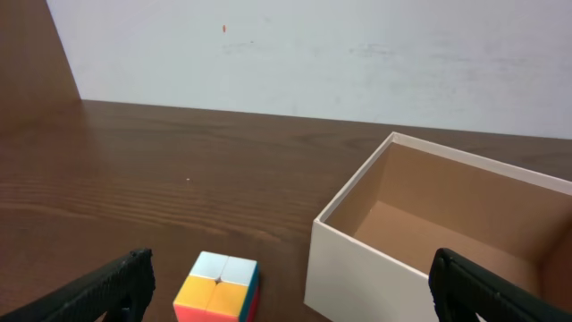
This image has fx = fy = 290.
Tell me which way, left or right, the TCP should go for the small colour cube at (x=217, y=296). Left.
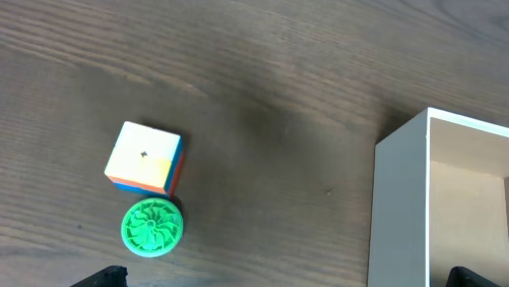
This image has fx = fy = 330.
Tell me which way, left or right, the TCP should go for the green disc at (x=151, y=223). Left.
